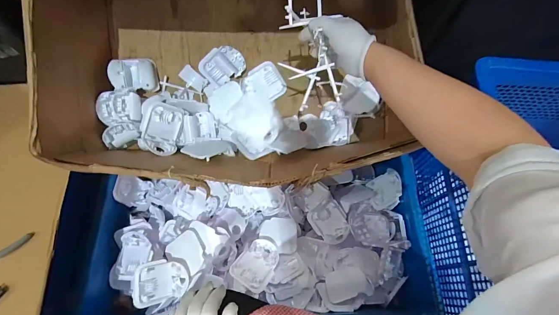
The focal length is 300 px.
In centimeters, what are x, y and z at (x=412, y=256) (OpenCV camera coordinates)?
(32.2, 24.0, 72.3)

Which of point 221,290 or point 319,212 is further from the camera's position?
point 319,212

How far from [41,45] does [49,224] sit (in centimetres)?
31.4

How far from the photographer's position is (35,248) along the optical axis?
0.508 m

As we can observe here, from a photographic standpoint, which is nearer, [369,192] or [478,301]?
[478,301]

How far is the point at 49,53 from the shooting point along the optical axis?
53.4 cm

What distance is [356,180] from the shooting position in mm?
866

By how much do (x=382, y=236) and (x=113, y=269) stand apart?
0.644 metres

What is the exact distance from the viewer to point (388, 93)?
0.392m

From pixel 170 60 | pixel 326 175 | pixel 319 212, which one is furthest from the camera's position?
pixel 319 212

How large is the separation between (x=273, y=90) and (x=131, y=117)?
0.327 meters

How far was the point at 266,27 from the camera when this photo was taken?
0.705m

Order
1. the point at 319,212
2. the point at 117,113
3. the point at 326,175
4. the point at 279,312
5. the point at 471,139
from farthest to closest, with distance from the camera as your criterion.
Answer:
the point at 319,212 > the point at 117,113 > the point at 326,175 > the point at 279,312 > the point at 471,139

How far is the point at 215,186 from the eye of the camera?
834 millimetres

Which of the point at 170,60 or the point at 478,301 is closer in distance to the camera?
the point at 478,301

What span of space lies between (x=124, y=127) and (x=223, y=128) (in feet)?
0.703

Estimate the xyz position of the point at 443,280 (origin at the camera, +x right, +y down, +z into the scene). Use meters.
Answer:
(0.354, 0.264, 0.643)

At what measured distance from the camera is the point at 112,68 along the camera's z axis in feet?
2.102

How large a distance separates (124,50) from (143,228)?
431 mm

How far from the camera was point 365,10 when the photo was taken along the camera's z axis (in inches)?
28.05

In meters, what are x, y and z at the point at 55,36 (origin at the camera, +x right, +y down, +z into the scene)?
(-0.413, -0.223, 0.549)

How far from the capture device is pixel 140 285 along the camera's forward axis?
0.635 meters

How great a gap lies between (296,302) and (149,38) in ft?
2.291
